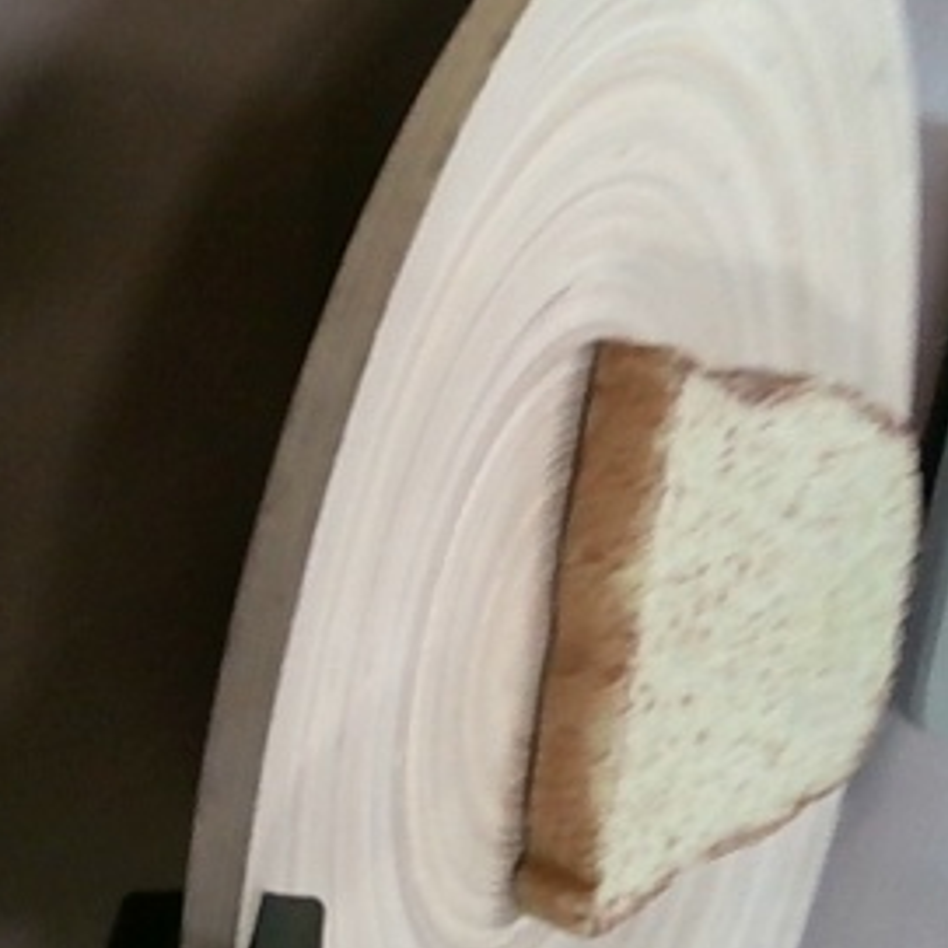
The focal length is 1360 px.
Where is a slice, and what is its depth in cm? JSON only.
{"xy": [746, 501], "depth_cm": 27.2}
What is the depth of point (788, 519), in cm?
28.9
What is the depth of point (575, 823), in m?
0.260
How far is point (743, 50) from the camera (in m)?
0.241
